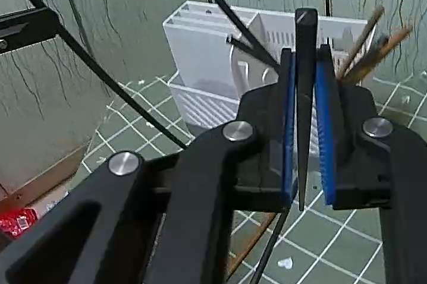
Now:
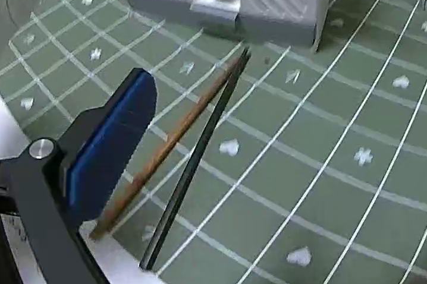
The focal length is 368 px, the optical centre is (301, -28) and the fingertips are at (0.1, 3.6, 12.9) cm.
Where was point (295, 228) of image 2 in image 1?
out of view
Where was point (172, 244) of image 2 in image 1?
out of view
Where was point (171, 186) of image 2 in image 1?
out of view
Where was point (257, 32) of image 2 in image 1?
[305, 165]
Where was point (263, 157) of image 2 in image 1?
[312, 270]
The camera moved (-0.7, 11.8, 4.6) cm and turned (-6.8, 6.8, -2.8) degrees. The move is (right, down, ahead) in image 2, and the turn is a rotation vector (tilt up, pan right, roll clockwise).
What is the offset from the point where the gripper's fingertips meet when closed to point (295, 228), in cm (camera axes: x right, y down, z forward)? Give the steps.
In image 1: out of view, so can't triangulate
Depth ≈ 21.5 cm
Right of the camera ≈ -0.4 cm
Down from the camera ≈ 18.3 cm
From the fingertips = (right, down, depth) - fingertips = (-0.4, 18.3, 21.5) - (0.1, 3.6, 12.9) = (-0.5, 14.7, 8.6) cm
Between the fingers? no
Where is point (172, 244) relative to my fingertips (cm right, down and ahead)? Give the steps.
In image 1: out of view, so can't triangulate
Depth ≈ 19.5 cm
Right of the camera ≈ -9.1 cm
Down from the camera ≈ 19.3 cm
From the fingertips = (right, down, depth) - fingertips = (-9.1, 19.3, 19.5) - (0.1, 3.6, 12.9) = (-9.2, 15.7, 6.6) cm
Between the fingers? no
